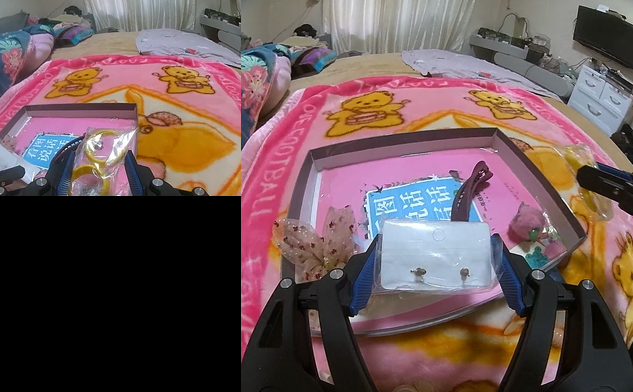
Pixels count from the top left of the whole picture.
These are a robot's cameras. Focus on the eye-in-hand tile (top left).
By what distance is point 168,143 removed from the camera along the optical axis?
0.25 m

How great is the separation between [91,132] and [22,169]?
106mm

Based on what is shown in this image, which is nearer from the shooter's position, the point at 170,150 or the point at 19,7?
the point at 170,150

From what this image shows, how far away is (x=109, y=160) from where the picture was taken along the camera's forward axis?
0.388 feet

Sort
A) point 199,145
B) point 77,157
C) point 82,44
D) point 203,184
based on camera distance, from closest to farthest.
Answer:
point 77,157 < point 203,184 < point 199,145 < point 82,44

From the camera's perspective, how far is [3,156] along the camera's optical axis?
0.15m

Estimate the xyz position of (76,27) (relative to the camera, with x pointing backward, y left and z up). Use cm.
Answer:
(-130.3, 41.7, 72.8)

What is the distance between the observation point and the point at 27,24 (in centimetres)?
155.2

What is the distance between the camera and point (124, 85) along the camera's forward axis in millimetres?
443

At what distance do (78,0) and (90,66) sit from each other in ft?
7.93

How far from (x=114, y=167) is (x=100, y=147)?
2.1 cm

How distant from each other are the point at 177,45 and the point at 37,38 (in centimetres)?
91.6

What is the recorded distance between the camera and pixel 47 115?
1.109 feet

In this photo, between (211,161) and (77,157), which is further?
(211,161)

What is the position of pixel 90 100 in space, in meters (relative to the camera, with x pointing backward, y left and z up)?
(-0.384, 0.080, -0.006)

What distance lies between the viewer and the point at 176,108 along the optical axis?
0.33m

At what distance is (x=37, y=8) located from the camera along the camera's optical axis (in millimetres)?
1943
